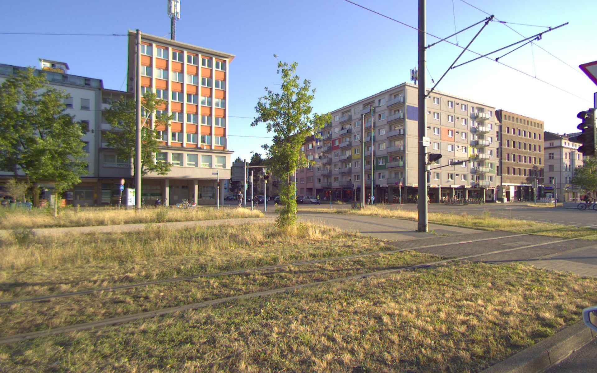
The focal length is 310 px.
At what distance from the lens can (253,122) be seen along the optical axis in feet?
32.4

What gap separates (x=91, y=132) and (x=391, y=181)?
1936 inches

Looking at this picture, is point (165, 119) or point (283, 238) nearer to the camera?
point (283, 238)

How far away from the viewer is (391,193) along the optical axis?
202 feet

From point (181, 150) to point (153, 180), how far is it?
27.6ft

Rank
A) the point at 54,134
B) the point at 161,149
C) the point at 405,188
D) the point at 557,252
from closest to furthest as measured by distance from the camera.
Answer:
1. the point at 557,252
2. the point at 54,134
3. the point at 161,149
4. the point at 405,188

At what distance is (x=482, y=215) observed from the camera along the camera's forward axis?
1649cm

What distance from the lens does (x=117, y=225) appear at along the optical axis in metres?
12.7

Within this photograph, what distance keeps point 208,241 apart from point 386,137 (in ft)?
178

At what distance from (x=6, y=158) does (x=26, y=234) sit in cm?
3310

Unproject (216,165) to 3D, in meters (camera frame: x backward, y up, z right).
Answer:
(-46.82, 3.46, -12.83)

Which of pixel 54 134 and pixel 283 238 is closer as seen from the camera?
pixel 283 238

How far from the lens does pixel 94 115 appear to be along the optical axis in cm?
4449

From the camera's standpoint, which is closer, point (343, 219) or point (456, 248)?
point (456, 248)

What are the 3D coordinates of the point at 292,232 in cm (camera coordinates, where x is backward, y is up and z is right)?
(-993, -135, -29)

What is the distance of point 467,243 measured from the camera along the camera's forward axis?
8.98m

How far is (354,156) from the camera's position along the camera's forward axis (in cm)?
6668

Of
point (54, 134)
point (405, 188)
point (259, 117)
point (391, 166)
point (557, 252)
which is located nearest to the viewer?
point (557, 252)

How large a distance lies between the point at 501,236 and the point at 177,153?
4232 centimetres

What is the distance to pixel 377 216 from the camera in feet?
54.1

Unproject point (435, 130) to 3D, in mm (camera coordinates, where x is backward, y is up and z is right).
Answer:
(-60473, 11111, 26608)

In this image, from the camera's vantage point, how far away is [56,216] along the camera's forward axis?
15.0 metres

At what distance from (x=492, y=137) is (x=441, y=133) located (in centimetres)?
1812
